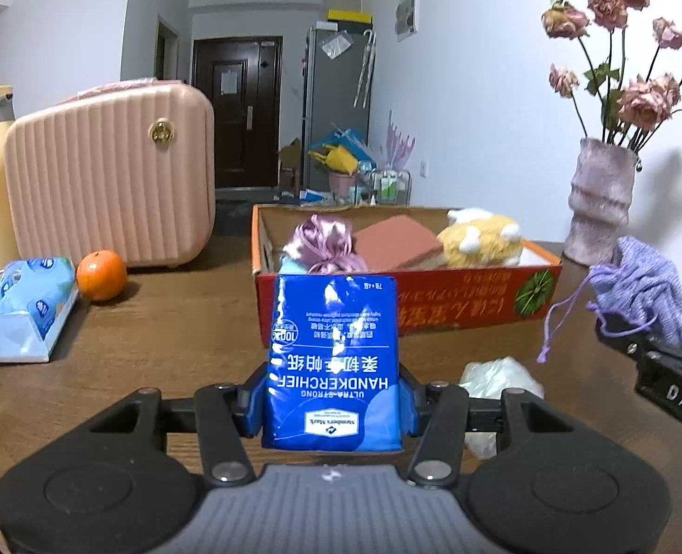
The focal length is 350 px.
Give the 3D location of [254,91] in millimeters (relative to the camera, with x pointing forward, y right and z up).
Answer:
(4031, -1117, 2446)

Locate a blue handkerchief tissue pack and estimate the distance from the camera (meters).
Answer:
(332, 360), 0.128 meters

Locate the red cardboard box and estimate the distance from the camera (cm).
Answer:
(451, 298), 31.3 cm

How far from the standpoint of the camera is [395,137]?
224.5 cm

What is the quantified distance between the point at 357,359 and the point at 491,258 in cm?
25.0

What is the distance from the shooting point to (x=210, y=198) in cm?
44.1

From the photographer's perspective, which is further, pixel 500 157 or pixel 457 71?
pixel 457 71

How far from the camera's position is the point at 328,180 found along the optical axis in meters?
2.783

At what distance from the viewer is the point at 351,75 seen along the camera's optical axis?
8.634 ft

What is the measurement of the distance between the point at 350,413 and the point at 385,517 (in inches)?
2.85

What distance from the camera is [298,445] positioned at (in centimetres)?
11.3

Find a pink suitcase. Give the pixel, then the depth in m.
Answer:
(111,178), 0.341 m

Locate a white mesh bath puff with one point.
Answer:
(496,378)

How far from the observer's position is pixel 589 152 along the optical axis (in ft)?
1.622

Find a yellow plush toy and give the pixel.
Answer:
[481,241]

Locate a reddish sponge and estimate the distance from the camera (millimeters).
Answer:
[398,244], 327 millimeters

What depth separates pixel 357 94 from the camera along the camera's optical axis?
271.6cm

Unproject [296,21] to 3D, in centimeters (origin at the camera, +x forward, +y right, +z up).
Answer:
(365.3, -56.2, 336.5)

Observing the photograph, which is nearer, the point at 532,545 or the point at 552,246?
the point at 532,545

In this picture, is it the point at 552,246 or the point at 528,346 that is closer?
the point at 528,346

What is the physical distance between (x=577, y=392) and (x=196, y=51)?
4.994 m

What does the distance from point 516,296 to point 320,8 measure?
4729 millimetres

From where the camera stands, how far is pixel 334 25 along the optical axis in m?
2.408
